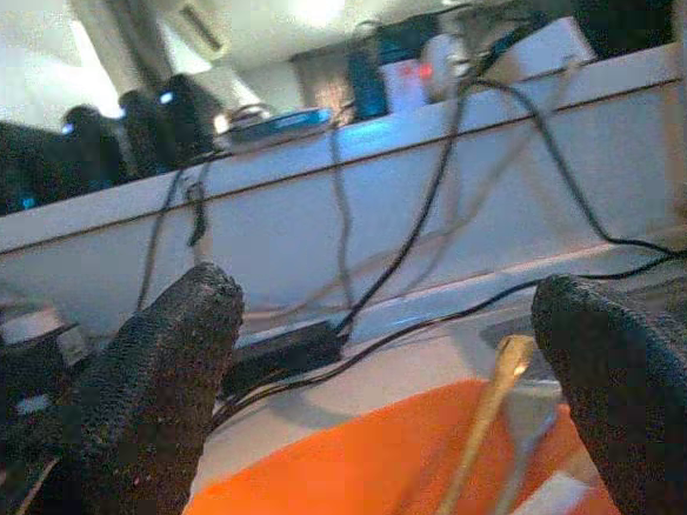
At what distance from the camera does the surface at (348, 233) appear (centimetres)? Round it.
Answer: 53 centimetres.
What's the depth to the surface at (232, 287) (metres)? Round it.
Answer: 0.10 metres.
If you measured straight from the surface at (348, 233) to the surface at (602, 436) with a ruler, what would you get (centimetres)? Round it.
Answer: 46 centimetres.
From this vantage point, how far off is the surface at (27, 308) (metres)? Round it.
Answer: 0.55 metres.
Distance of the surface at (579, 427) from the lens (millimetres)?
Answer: 85 millimetres.
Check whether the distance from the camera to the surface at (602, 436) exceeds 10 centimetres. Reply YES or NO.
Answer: NO.
